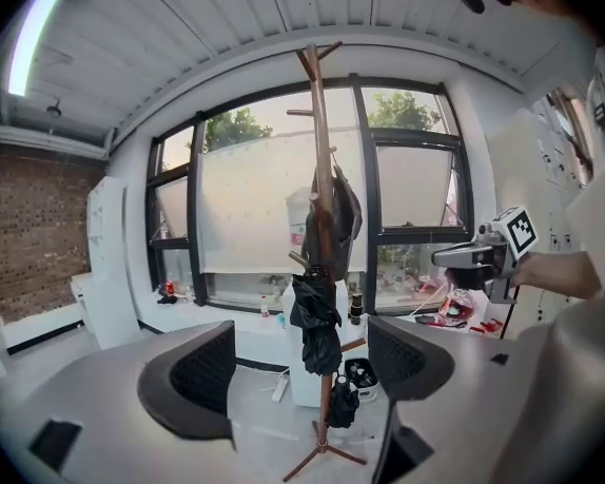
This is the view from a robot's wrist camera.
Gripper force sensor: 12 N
Q: In this picture, how far from the camera is the spot at (339, 211)? A rough figure will do.
A: Approx. 34 centimeters.
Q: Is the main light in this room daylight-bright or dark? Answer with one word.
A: Bright
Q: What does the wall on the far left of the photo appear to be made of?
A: It appears to be made of brick.
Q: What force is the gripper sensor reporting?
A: 12 N
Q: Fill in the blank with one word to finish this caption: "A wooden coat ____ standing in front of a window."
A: Rack
Q: Pick the farther one: the surface at (424, 301) or the surface at (163, 181).
A: The surface at (163, 181).
Q: Estimate the depth separation of the surface at (215, 124) relative to the surface at (246, 343). A rough figure will do.
A: Approx. 28 centimeters.
